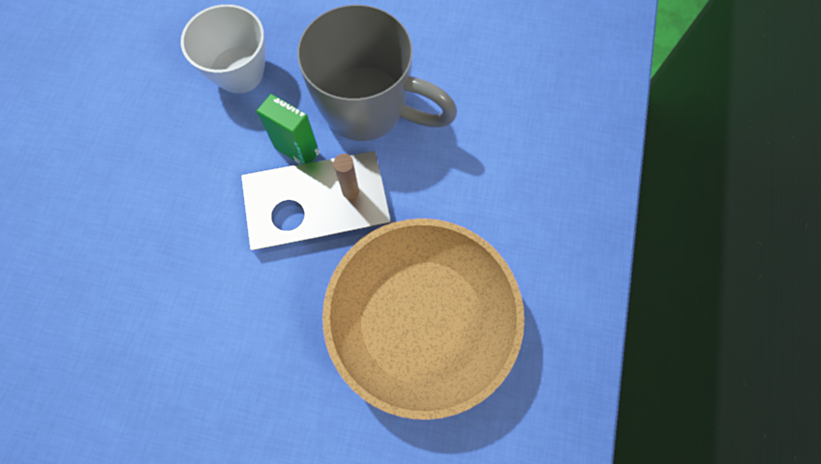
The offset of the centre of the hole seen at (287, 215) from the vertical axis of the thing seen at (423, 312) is 0.116 m.
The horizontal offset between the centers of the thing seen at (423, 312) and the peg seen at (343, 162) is 0.102 m.
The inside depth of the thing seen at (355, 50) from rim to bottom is 0.059 m.
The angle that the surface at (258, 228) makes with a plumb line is 90 deg.
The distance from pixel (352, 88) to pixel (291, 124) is 0.081 m.
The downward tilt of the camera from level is 71 deg.
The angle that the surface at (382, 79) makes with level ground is 0 deg.
